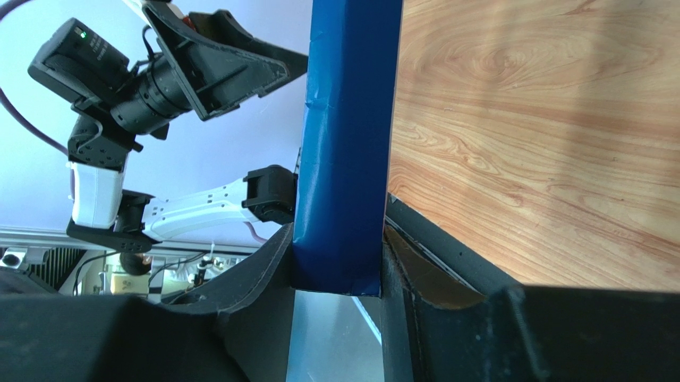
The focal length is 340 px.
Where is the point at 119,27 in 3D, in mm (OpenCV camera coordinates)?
(-439, -330, 689)

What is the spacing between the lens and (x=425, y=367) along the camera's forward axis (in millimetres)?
72

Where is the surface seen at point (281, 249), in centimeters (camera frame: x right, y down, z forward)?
(-1.8, 1.9, 11.0)

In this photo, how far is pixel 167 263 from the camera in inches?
33.68

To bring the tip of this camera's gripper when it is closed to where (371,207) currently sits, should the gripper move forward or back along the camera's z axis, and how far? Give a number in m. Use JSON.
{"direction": "back", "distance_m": 0.033}

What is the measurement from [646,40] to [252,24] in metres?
0.718

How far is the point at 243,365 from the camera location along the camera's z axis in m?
0.079

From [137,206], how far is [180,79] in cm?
38.1

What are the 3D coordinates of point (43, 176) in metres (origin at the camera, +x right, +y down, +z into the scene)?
(-0.637, -0.029, 0.738)

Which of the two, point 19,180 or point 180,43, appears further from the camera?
point 19,180

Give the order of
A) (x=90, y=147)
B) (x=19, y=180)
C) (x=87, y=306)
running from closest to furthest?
(x=87, y=306)
(x=90, y=147)
(x=19, y=180)

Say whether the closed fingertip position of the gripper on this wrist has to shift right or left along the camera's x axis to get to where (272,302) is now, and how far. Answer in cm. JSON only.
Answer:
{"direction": "left", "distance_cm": 1.7}

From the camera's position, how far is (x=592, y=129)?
0.225 metres

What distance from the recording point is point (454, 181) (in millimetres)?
342

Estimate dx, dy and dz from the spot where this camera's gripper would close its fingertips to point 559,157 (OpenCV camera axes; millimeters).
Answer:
(161, -40, 94)

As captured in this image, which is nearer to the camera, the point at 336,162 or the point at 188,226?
the point at 336,162

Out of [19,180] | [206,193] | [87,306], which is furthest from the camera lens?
[19,180]

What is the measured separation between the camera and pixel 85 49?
1.007 ft

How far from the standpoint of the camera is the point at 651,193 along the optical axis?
0.626 feet

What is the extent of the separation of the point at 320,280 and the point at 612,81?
231 mm

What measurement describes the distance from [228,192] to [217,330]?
528 millimetres

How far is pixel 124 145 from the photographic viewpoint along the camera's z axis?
0.384m

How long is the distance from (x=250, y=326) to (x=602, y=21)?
0.941 ft

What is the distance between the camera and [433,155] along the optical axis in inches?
14.83

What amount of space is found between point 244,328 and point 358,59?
9.0cm

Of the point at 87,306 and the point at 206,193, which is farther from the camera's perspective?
the point at 206,193

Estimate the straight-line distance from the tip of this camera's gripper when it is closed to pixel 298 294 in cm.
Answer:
62.9
